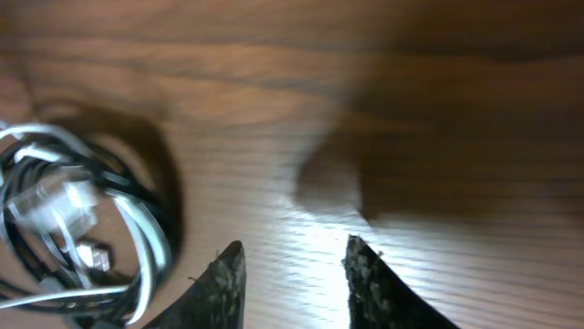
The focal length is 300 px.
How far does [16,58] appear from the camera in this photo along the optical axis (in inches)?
6.41

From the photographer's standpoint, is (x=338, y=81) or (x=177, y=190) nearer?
(x=338, y=81)

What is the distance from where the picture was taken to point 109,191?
0.419 ft

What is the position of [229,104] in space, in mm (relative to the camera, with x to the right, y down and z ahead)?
(-24, -24, 119)

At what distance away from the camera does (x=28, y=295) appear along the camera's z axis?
0.716ft

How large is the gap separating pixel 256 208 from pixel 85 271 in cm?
13.1

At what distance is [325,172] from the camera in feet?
0.364

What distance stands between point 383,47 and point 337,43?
0.015m

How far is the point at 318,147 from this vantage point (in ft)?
0.360

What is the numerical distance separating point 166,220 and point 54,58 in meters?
0.104

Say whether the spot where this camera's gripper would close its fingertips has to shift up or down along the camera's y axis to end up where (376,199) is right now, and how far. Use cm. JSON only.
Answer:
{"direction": "up", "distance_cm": 2.2}

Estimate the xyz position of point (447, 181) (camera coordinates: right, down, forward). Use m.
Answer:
(0.051, 0.006, 0.096)

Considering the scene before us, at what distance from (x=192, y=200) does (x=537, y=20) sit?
0.139 meters

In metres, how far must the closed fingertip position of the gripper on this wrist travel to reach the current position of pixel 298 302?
0.043

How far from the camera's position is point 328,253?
0.118 m

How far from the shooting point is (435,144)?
0.310 feet

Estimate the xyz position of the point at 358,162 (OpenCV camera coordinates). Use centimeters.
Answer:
(2.4, 0.0, 10.5)

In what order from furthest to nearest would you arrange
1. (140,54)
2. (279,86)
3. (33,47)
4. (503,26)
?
(33,47)
(140,54)
(279,86)
(503,26)

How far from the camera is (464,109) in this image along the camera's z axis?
90 millimetres

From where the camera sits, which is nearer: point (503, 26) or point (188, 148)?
point (503, 26)

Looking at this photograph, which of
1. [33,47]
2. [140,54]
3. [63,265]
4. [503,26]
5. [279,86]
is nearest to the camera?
[503,26]

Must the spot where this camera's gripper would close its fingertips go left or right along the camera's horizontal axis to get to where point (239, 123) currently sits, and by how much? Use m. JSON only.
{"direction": "left", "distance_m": 0.020}

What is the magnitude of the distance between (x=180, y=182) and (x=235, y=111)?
1.83 inches

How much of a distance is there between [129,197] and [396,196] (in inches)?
4.34

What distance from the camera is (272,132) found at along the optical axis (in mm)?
115

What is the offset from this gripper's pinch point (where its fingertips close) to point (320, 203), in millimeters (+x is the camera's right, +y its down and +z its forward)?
(12, -19, 20)
